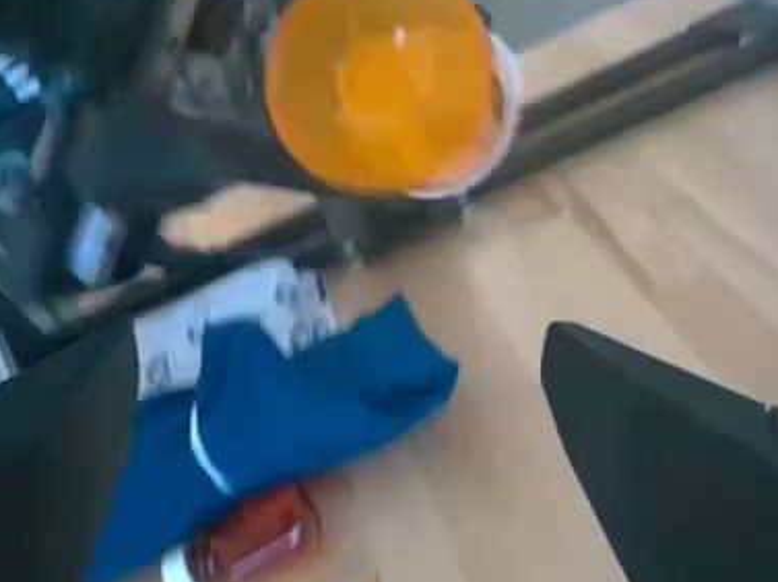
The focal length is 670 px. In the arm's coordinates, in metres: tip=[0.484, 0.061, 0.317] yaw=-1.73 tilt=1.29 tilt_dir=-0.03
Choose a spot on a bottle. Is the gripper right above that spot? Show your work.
Bottle: pixel (380, 73)
Where the gripper would land: below the image
Error right in the image ≈ 0.018 m
Error up in the image ≈ 0.039 m
Image right, in the arm's axes = (cos(yaw), sin(yaw)) = (cos(-1.73), sin(-1.73)) = (-0.159, -0.987)
Image up, in the arm's axes = (-sin(yaw), cos(yaw)) = (0.987, -0.159)
Move = error right * image right + error up * image up = 0.018 * (-0.159, -0.987) + 0.039 * (0.987, -0.159) = (0.036, -0.024) m
Target = tip + move = (0.484, 0.061) + (0.036, -0.024) = (0.520, 0.037) m
Distance to move = sqrt(0.036^2 + (-0.024)^2) = 0.043 m
Lined up (within 0.02 m)? 0.043 >= 0.02, so no
